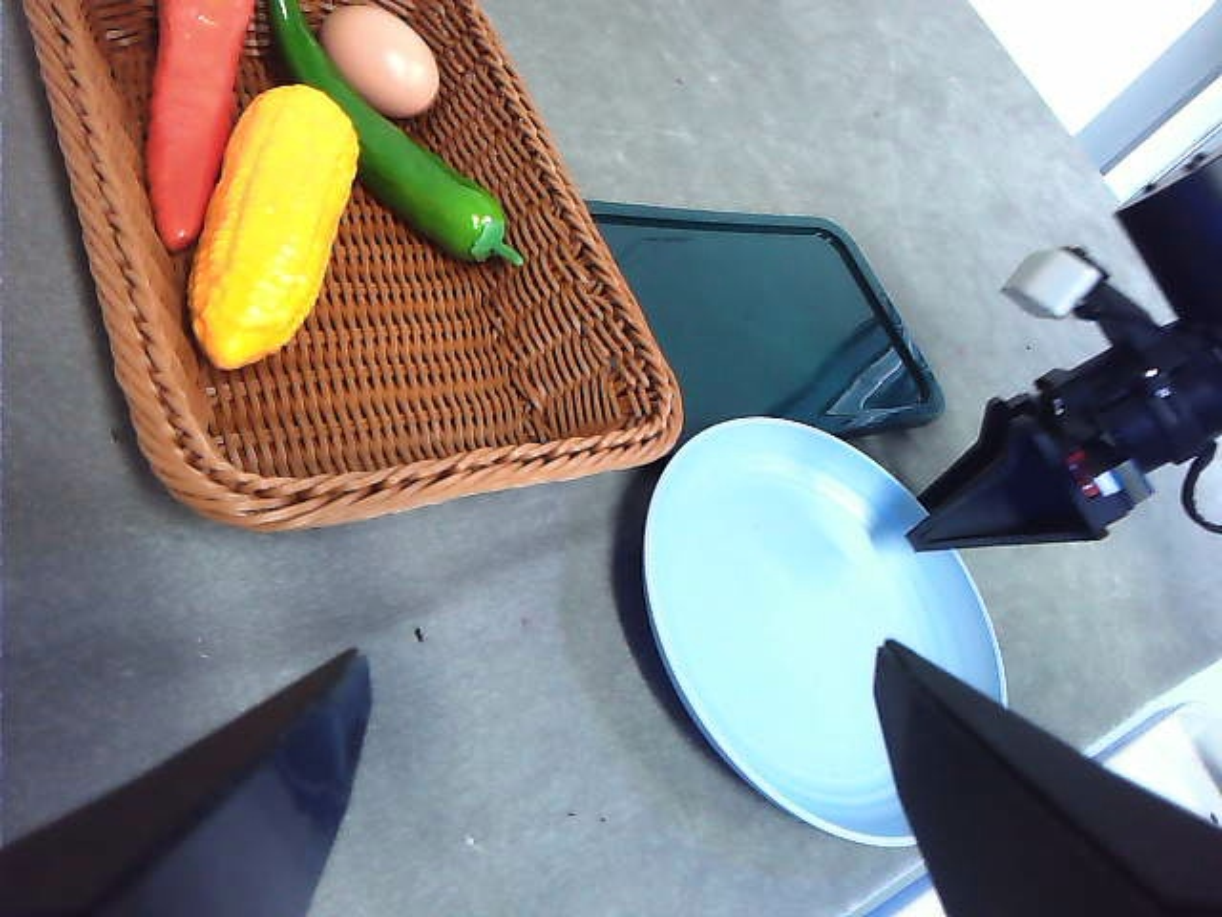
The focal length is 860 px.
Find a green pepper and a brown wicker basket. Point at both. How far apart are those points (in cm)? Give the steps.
Green pepper: at (451, 209), depth ~ 37.9 cm
Brown wicker basket: at (440, 381), depth ~ 37.2 cm
Offset in the image plane ~ 7.6 cm
Depth offset = 37.9 - 37.2 = 0.7 cm
Straight-line distance = sqrt(offset in the image plane**2 + depth offset**2) = sqrt(7.6**2 + 0.7**2) = 7.6 cm
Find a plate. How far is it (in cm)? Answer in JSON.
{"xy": [783, 568], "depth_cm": 42.4}
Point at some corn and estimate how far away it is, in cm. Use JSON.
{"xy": [277, 201], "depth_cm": 31.6}
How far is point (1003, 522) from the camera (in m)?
0.418
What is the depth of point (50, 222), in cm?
33.3
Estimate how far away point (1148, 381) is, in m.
0.369
